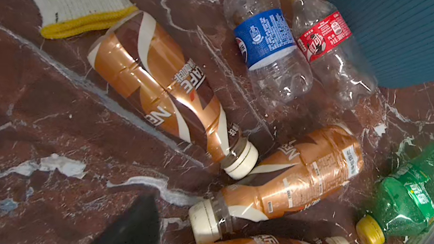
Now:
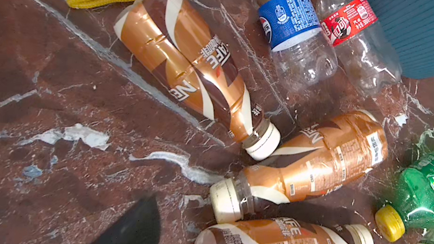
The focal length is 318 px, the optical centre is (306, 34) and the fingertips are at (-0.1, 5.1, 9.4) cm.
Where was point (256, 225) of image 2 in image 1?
out of view
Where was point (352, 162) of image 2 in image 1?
[328, 176]
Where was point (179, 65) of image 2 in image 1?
[154, 91]
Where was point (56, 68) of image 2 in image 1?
[31, 100]
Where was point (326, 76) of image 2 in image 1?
[302, 92]
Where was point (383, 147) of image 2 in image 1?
[359, 160]
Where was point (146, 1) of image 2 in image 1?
[118, 31]
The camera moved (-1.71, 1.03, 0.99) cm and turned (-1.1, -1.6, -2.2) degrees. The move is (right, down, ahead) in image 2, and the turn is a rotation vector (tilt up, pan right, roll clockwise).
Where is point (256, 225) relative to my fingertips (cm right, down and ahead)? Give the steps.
Match in image 1: out of view, so can't triangulate
Estimated depth: about 25.2 cm
Right of the camera: about -4.0 cm
Down from the camera: about 14.1 cm
From the fingertips = (right, down, depth) - fingertips = (-4.0, 14.1, 25.2) - (-0.1, 5.1, 9.4) = (-3.9, 9.0, 15.8) cm
Is that point where the fingertips would close? no
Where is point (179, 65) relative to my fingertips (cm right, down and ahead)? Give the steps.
Match in image 1: (154, 91)
Lens distortion: small
With the camera's turn undone = (154, 91) rotated by (1.1, 1.6, 2.2) degrees = (163, 78)
Shift in x = 163 - 179 = -16 px
Pixels from centre = 163 - 306 = -143 px
Depth = (focal length * move right - pixels from centre * move ahead) / shift = (318 * (-1.71) - (-143) * 0.99) / (-16) = (-543.78 - (-141.57)) / (-16) = -402.21 / (-16) = 25.1 cm
Right of the camera = (x - centre x) * depth / focal length = (179 - 306) * 25.1 / 318 = -10.0 cm
Down from the camera = (y - centre y) * depth / focal length = (65 - 34) * 25.1 / 318 = 2.4 cm
From the fingertips = (right, down, depth) - fingertips = (-10.0, 2.4, 25.1) - (-0.1, 5.1, 9.4) = (-9.9, -2.7, 15.7) cm
Is that point where the fingertips would close? no
